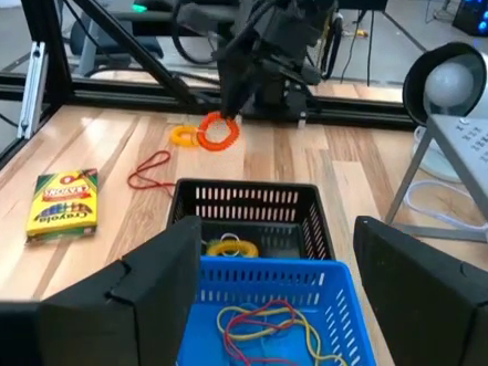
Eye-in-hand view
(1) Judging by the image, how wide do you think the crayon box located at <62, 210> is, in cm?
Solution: 7.3 centimeters
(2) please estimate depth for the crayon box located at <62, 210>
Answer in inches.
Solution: 16.0 inches
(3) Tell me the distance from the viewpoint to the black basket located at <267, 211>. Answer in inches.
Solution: 16.3 inches
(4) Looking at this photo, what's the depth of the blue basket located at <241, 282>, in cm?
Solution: 32.3 centimeters
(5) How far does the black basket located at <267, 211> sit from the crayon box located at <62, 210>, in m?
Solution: 0.234 meters
